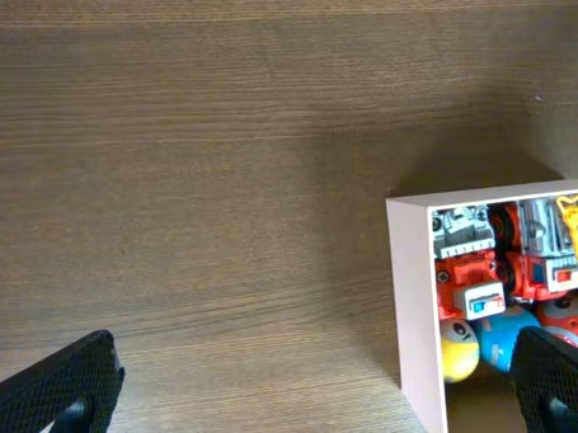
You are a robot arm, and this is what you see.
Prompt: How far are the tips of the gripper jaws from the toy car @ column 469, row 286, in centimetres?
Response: Approximately 24.4 centimetres

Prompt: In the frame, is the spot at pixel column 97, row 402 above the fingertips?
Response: No

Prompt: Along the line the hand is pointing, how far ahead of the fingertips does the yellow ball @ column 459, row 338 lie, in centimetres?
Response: Approximately 18.7 centimetres

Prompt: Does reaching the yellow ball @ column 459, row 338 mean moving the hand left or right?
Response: Right

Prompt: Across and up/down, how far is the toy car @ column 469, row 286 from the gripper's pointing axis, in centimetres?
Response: Right: 11.2 centimetres; down: 11.9 centimetres

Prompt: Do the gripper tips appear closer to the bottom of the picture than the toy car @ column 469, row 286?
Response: Yes

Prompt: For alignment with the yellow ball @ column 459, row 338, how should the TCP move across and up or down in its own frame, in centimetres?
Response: Right: 11.5 centimetres; down: 17.7 centimetres

